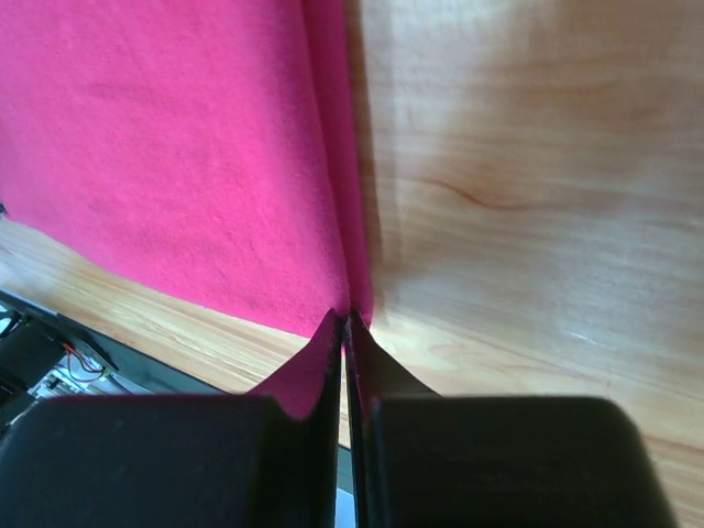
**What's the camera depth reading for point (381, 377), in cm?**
About 8.7 centimeters.

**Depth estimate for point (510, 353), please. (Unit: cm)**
About 13.8 centimeters.

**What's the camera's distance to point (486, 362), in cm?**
About 14.9 centimeters.

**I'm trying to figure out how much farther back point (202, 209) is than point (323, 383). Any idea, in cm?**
About 6.8 centimeters.

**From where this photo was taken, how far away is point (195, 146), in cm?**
About 13.1 centimeters.

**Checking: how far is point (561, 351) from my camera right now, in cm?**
About 12.6 centimeters.

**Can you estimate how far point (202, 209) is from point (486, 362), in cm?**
About 11.4 centimeters.

